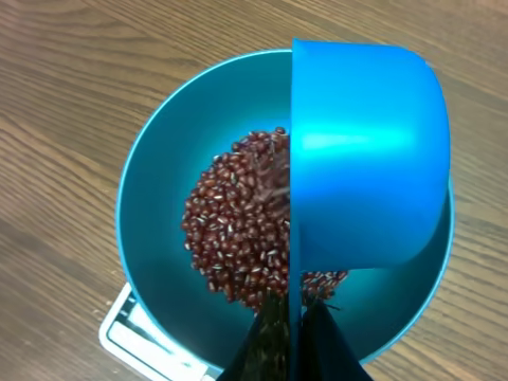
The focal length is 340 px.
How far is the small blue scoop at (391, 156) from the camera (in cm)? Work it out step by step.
True span ≈ 4.5 cm
Endpoints: (291, 155), (449, 157)
Span in the image = √((449 - 291)² + (157 - 155)²) = 158 px
Distance = focal length · true span / span in the image = 340 · 4.5 / 158 = 9.7 cm
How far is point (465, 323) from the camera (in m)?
0.254
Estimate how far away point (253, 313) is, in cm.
20.7
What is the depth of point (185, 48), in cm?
30.3
